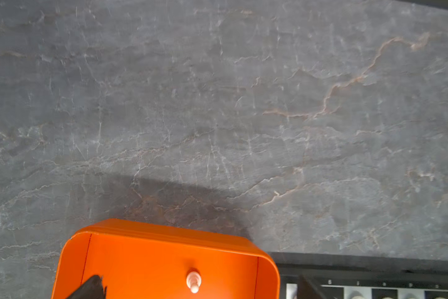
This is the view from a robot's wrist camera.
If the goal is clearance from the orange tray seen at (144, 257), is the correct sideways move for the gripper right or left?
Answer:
right
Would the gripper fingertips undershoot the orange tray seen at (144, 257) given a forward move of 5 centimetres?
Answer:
yes
